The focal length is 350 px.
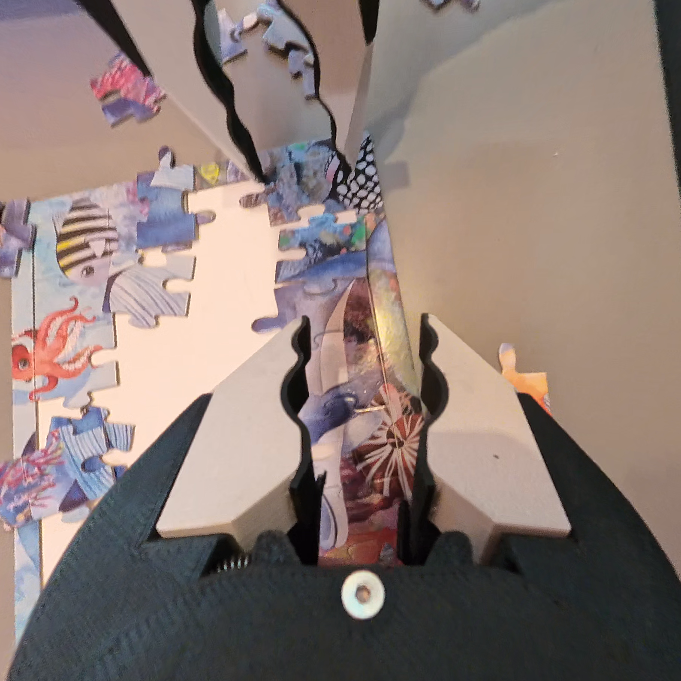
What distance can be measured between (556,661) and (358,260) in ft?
0.55

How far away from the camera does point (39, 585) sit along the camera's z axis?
0.18 metres

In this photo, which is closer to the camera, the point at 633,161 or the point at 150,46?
the point at 150,46

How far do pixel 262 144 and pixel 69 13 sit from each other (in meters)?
0.17

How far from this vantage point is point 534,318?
0.16 metres

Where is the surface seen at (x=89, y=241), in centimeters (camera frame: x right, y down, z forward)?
(-14.2, -5.6, 21.4)

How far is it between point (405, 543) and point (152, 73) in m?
0.22

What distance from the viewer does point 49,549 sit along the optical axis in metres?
0.18

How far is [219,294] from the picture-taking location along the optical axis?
0.20m

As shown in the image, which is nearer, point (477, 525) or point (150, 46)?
point (477, 525)

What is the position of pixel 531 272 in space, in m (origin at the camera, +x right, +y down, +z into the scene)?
(0.098, -0.034, 0.169)

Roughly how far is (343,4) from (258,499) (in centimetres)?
15.0

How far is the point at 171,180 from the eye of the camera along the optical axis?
0.21 metres

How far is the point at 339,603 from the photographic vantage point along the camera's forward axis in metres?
0.05

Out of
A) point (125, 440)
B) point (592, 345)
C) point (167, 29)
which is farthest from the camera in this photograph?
point (125, 440)

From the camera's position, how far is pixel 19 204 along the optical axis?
22.4cm

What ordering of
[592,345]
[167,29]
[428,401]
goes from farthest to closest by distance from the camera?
[592,345] → [167,29] → [428,401]

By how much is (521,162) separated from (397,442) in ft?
0.53

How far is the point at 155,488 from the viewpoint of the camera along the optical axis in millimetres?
70

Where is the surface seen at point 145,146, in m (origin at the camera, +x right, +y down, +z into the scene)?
(-0.113, -0.114, 0.220)

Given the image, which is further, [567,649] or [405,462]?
[405,462]

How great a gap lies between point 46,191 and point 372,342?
0.710 ft

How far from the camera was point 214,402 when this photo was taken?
91 mm
